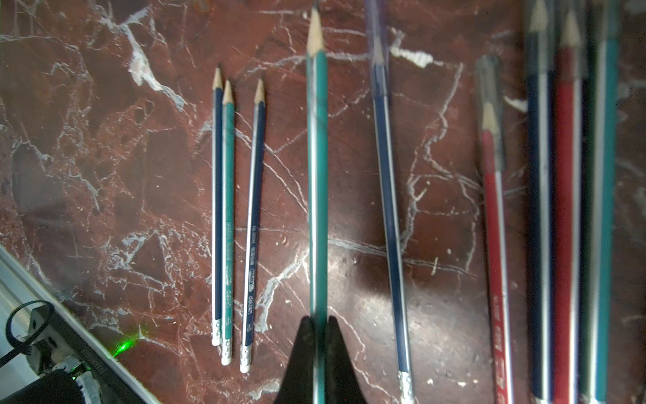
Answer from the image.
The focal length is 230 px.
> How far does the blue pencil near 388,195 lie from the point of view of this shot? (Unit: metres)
0.117
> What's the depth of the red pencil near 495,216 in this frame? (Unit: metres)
0.102
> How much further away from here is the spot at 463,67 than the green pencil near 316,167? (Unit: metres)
0.021
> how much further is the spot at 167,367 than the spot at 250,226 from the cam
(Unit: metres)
0.049
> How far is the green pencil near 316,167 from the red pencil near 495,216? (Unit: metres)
0.084
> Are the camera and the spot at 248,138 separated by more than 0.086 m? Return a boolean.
True
